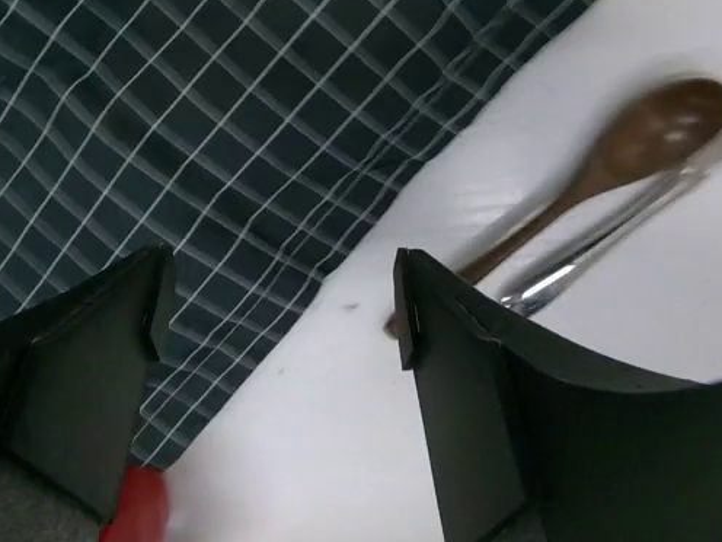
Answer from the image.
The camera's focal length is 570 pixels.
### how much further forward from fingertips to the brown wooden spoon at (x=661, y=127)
~2.8 inches

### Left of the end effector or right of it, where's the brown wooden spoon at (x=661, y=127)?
right

